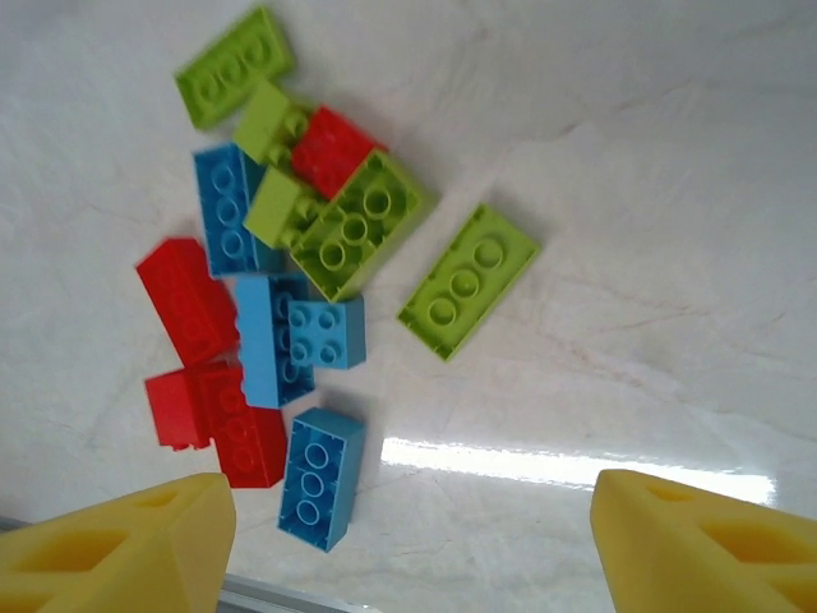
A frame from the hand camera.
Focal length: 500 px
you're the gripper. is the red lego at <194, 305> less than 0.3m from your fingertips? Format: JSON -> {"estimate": true}
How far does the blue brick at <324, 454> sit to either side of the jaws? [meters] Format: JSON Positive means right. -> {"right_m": -0.041}
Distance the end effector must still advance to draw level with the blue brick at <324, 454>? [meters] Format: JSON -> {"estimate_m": 0.125}
